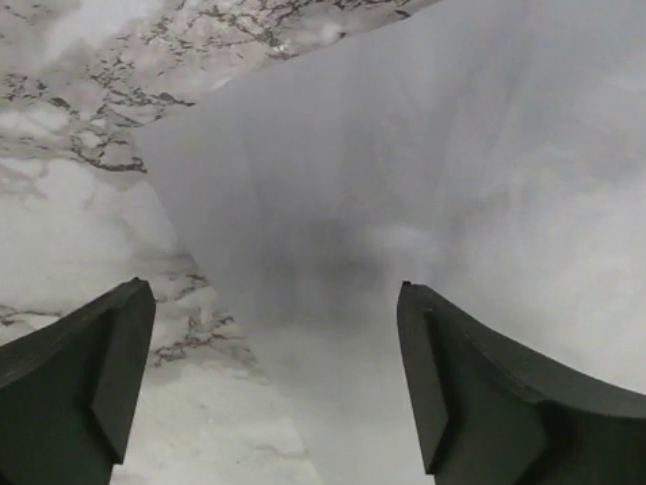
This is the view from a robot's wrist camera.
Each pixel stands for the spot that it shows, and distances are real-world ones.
- The point at (x=19, y=218) and the point at (x=161, y=464): distance?
- 4.2 inches
- depth of the point at (x=161, y=464) relative to the point at (x=19, y=218), how much more
- 1.5 inches
- Next, the distance between the point at (x=457, y=176) and the point at (x=470, y=424).
- 3.3 inches
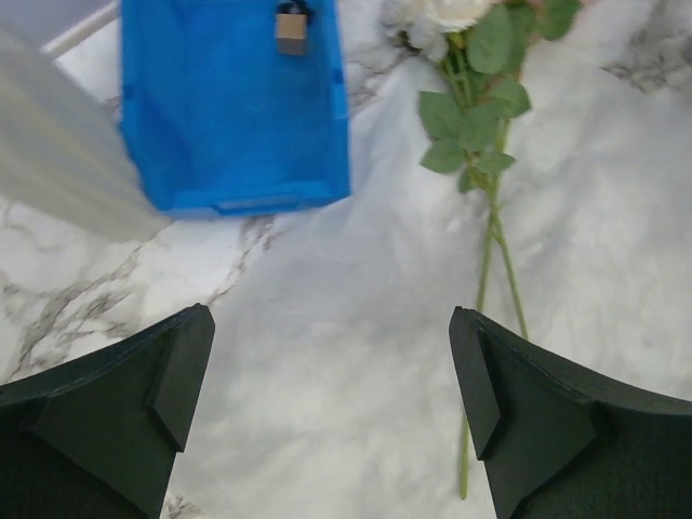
- The point at (x=296, y=479) and the point at (x=553, y=315): distance?
- 10.6 inches
- Next, the distance between the point at (x=119, y=178) and the point at (x=664, y=244).
- 18.6 inches
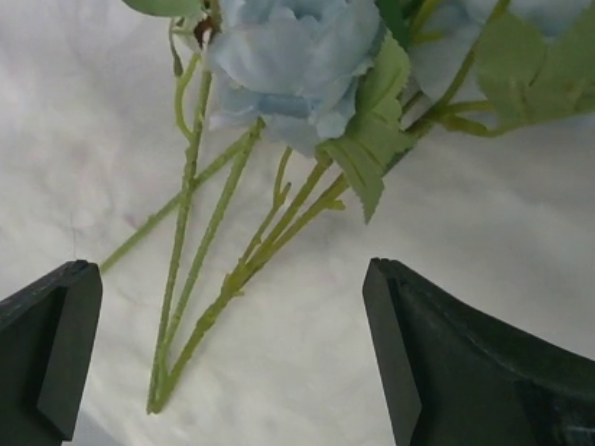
- The point at (x=58, y=204) and the point at (x=133, y=318): distance?
- 4.3 inches
- Next, the distance between the point at (x=321, y=75) and the point at (x=234, y=132).
- 5.5 inches
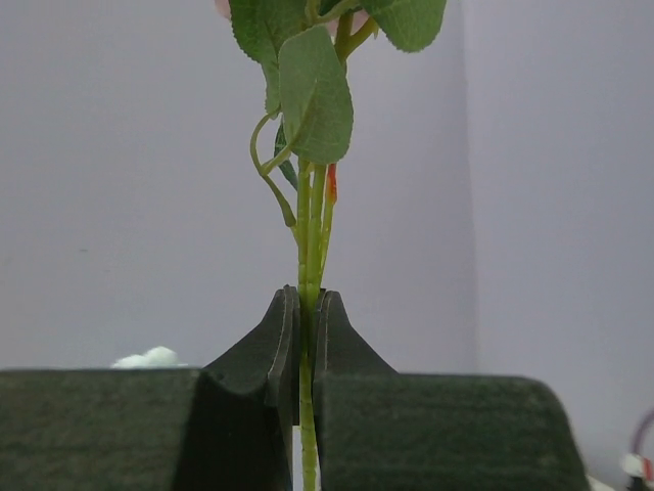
- The point at (x=625, y=416) and the point at (x=451, y=277): distance?
- 13.5 inches
- Next, the distance between the point at (x=49, y=144) and the point at (x=563, y=134).
- 26.9 inches
